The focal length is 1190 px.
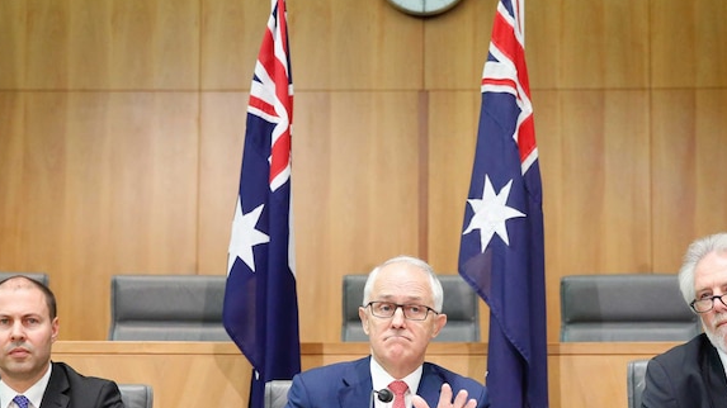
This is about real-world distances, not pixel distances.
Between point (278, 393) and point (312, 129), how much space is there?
11.8 ft

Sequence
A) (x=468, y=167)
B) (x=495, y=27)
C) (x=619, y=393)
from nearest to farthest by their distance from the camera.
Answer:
(x=619, y=393) < (x=495, y=27) < (x=468, y=167)

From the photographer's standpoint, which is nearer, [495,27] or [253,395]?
[253,395]

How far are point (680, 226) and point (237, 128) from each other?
8.37 feet

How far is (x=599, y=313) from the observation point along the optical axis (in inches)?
194

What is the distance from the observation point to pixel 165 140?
6.84 meters

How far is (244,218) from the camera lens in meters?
4.64

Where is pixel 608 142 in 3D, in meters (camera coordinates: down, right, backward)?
(-0.35, 1.38, -6.70)

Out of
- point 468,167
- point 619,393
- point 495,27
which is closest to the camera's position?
point 619,393

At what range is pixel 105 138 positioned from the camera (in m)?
6.86

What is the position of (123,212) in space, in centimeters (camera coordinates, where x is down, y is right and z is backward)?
(5, -136, -682)

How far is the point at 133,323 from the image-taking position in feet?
16.6

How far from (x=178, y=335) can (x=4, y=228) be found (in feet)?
7.35

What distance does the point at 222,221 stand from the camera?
6.76 meters

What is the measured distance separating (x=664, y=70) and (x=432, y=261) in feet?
5.57

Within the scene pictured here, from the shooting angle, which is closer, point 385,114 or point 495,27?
point 495,27

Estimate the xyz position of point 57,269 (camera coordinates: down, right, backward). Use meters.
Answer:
(0.37, -1.72, -6.79)

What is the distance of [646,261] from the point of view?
6.62 meters

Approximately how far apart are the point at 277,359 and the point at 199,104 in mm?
2885

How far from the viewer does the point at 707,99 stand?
668 cm

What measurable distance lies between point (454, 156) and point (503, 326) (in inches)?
104

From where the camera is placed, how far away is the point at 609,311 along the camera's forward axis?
494 centimetres

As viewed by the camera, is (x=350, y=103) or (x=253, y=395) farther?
(x=350, y=103)
